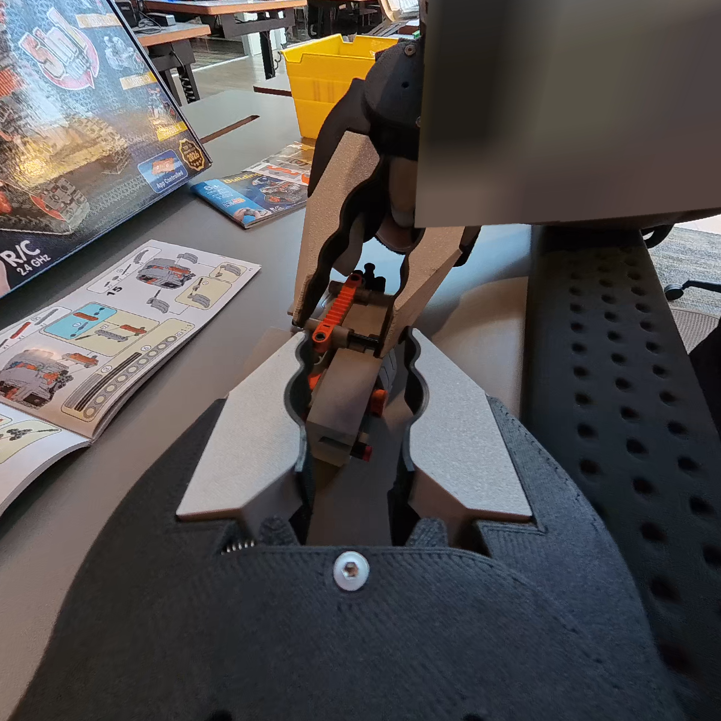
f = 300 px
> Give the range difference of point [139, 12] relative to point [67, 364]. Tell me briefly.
In this image, point [139, 12] is behind point [67, 364] by roughly 1414 millimetres.
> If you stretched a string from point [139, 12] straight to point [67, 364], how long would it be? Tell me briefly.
Measured in 3D, the distance from point [139, 12] to point [67, 364] is 2533 millimetres.
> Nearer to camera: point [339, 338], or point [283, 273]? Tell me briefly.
In the depth comparison of point [339, 338] and point [283, 273], the closer one is point [339, 338].
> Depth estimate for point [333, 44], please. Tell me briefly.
The range from the camera to point [333, 44] is 528 millimetres.
